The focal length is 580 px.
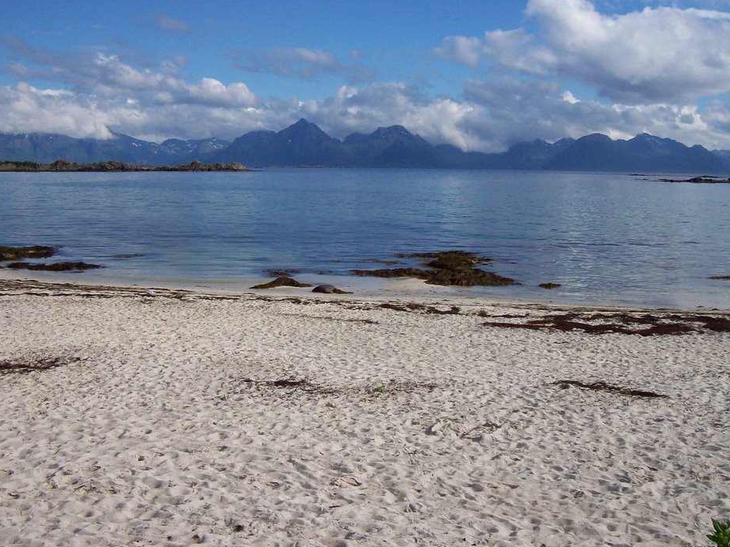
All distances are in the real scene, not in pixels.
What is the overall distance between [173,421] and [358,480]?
4.09 meters

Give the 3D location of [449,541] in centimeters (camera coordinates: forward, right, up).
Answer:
(699, 101, -321)

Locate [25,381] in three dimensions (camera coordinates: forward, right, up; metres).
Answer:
(12.93, -7.50, -2.39)

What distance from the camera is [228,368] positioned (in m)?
14.4

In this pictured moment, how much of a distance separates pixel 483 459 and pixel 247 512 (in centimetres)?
393

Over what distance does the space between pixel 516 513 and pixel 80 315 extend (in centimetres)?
1711

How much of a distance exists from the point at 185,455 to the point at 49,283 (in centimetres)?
2324

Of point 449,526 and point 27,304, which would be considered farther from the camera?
point 27,304

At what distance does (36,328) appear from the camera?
1800cm

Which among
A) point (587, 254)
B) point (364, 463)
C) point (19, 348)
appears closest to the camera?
point (364, 463)

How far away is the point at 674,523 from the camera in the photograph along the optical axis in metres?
7.57

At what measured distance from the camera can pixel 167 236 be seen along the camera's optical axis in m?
49.7

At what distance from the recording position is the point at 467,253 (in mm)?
40893

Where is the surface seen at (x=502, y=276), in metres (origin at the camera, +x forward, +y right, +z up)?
(33.50, 7.91, -0.16)

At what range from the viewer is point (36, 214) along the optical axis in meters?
66.1

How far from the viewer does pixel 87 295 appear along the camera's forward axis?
2417 centimetres

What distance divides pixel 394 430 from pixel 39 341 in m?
11.4

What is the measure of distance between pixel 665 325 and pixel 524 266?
16.4 m

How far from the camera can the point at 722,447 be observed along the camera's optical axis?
9.97 meters

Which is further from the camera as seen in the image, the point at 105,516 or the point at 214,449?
the point at 214,449

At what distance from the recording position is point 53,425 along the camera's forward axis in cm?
1042

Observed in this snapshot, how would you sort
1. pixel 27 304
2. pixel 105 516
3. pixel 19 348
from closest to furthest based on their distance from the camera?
pixel 105 516 → pixel 19 348 → pixel 27 304

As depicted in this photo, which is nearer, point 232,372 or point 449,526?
point 449,526
